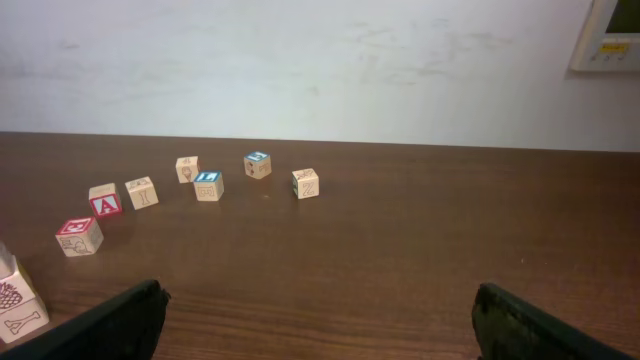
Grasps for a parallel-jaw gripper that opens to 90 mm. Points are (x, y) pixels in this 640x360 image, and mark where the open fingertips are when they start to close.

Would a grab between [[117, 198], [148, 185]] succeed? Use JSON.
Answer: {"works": false, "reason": "slips"}

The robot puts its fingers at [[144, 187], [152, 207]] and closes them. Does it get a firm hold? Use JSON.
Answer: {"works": true}

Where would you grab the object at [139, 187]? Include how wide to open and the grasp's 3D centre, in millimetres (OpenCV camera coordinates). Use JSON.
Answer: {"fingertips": [[128, 207], [160, 193]], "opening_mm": 45, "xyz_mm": [-234, 29, 439]}

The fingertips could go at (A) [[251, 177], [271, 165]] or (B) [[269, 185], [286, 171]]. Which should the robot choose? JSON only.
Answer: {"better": "A", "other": "misses"}

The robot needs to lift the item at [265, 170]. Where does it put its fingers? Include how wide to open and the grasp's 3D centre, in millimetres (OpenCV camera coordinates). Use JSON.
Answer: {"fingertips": [[239, 172], [277, 168]], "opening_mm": 60, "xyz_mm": [-92, -14, 512]}

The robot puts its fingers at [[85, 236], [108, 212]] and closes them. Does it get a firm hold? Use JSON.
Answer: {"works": false, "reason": "finger_hits_object"}

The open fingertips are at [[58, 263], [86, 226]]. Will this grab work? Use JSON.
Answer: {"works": true}

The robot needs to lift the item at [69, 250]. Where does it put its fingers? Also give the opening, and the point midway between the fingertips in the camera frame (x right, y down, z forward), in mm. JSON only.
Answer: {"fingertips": [[57, 246], [109, 239]], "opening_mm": 53, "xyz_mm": [-265, 72, 364]}

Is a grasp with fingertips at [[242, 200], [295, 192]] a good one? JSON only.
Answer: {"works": false, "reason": "finger_hits_object"}

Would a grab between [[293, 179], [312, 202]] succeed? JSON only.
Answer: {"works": true}

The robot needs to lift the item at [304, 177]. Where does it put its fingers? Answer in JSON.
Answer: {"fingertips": [[287, 192], [322, 186]]}

